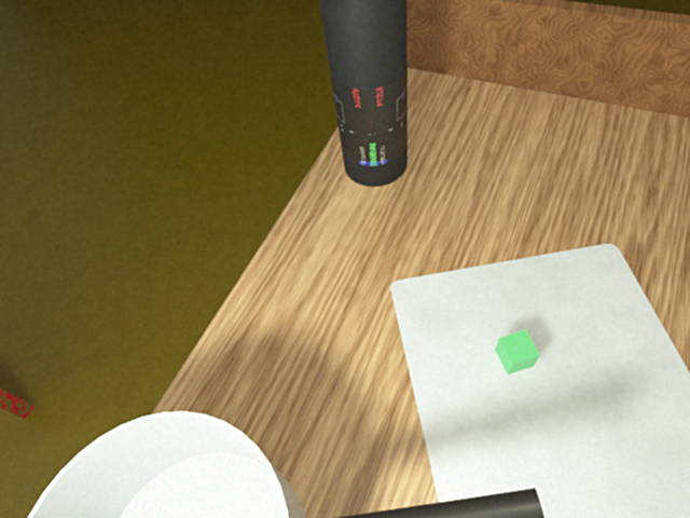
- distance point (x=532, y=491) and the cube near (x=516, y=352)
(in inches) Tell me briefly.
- Estimated: 7 inches.
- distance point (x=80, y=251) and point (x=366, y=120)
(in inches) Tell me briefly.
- Estimated: 51 inches.
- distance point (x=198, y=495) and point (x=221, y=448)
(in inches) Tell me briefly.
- Estimated: 2 inches.
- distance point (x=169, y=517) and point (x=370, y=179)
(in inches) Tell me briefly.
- Estimated: 17 inches.
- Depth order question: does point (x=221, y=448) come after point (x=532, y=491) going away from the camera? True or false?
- True
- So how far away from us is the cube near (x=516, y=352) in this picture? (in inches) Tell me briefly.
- Close to 19 inches.
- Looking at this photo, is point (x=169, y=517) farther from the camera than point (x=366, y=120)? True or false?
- False
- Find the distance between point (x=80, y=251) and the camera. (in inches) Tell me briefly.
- It's 61 inches away.
